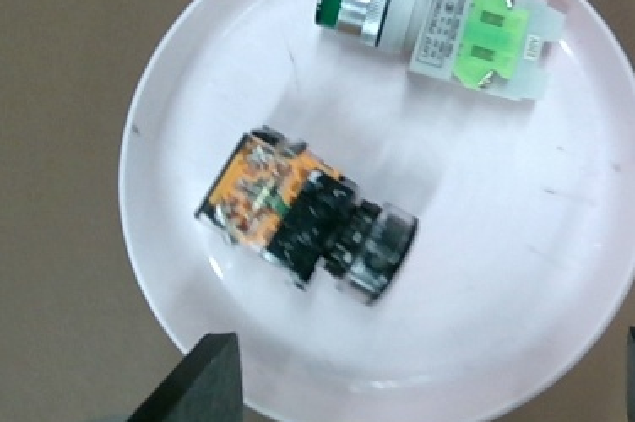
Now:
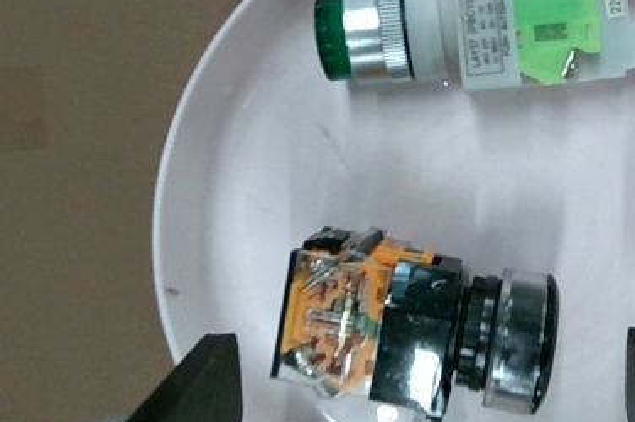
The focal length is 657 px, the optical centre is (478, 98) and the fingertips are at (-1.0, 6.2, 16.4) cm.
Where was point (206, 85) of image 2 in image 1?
out of view
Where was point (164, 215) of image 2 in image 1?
[151, 75]
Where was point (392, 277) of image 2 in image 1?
[307, 177]
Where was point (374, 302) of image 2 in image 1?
[289, 190]
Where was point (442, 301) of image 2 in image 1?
[337, 206]
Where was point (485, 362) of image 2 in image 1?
[350, 258]
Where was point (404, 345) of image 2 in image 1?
[300, 227]
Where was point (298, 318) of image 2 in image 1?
[230, 181]
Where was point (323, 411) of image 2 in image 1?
[219, 253]
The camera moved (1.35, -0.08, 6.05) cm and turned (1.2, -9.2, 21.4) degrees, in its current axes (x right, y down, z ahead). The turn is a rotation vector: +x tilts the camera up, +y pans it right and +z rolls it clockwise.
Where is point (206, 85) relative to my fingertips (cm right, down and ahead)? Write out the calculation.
In image 1: out of view, so can't triangulate
Depth by eye ≈ 16.9 cm
Right of the camera = (x - centre x) * depth / focal length = (206 - 478) * 16.9 / 657 = -7.0 cm
Down from the camera = (y - centre y) * depth / focal length = (85 - 98) * 16.9 / 657 = -0.3 cm
Offset = (right, down, depth) - fingertips = (-7.0, -0.3, 16.9) - (-1.0, 6.2, 16.4) = (-6.0, -6.5, 0.5) cm
Is that point where the fingertips would close? no
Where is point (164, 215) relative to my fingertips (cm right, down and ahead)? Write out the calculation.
In image 1: (151, 75)
Lens distortion: small
With the camera's turn undone = (151, 75) rotated by (-1.2, 9.2, -21.4) degrees = (287, 184)
Parallax in x = 287 - 164 = 123 px
Pixels from centre = 287 - 478 = -191 px
Depth = (focal length * move right - pixels from centre * move ahead) / parallax = (657 * 1.35 - (-191) * 6.05) / 123 = (886.95 - (-1155.55)) / 123 = 2042.5 / 123 = 16.6 cm
Right of the camera = (x - centre x) * depth / focal length = (164 - 478) * 16.6 / 657 = -7.9 cm
Down from the camera = (y - centre y) * depth / focal length = (215 - 98) * 16.6 / 657 = 3.0 cm
Offset = (right, down, depth) - fingertips = (-7.9, 3.0, 16.6) - (-1.0, 6.2, 16.4) = (-6.9, -3.2, 0.2) cm
Is that point where the fingertips would close? no
